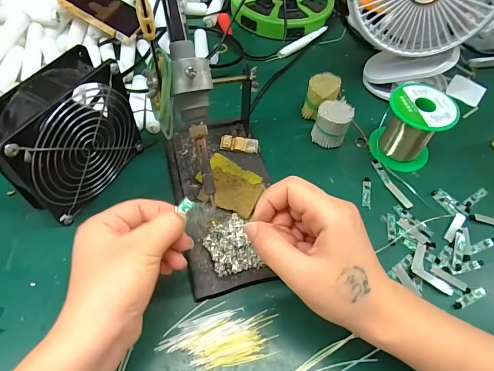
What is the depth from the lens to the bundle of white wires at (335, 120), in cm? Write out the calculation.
Edges: (343, 97), (322, 147)
Real size across the view ≈ 6.1 cm
Apparent size = √((343 − 322)² + (147 − 97)²) = 54 px
Focal length ≈ 340 px
Distance = focal length × real size ÷ apparent size = 340 × 6.1 ÷ 54 = 38.4 cm
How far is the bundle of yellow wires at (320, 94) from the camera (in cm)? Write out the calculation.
Edges: (326, 72), (314, 120)
Real size across the view ≈ 6.0 cm
Apparent size = √((326 − 314)² + (120 − 72)²) = 49 px
Distance = focal length × real size ÷ apparent size = 340 × 6.0 ÷ 49 = 41.6 cm
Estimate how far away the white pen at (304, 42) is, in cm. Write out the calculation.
Edges: (277, 55), (327, 29)
Real size across the view ≈ 8.5 cm
Apparent size = √((327 − 277)² + (55 − 29)²) = 56 px
Distance = focal length × real size ÷ apparent size = 340 × 8.5 ÷ 56 = 51.6 cm
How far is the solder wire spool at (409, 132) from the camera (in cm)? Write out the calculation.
Edges: (439, 90), (382, 164)
Real size across the view ≈ 10.3 cm
Apparent size = √((439 − 382)² + (164 − 90)²) = 93 px
Distance = focal length × real size ÷ apparent size = 340 × 10.3 ÷ 93 = 37.7 cm
